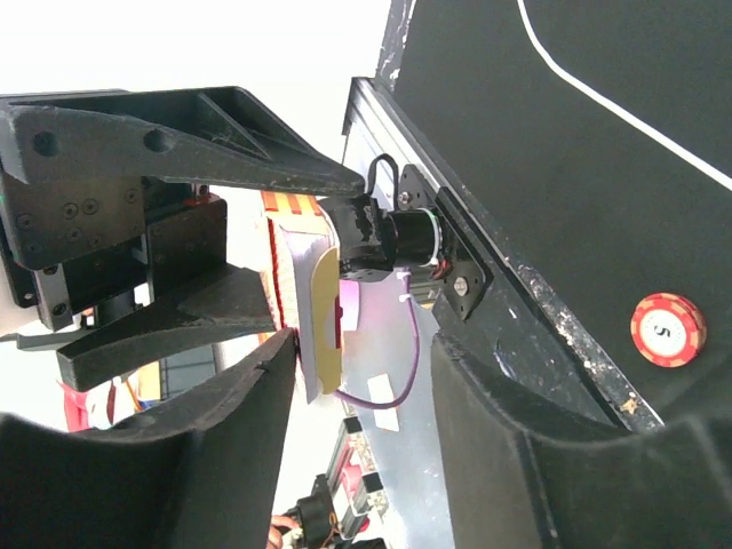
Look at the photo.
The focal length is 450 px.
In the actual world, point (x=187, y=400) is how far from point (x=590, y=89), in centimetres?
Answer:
31.9
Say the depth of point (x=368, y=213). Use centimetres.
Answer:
43.4
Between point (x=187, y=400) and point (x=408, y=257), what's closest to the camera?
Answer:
point (x=187, y=400)
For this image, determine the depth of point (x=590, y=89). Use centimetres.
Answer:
29.8
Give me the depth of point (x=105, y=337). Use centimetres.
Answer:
18.6
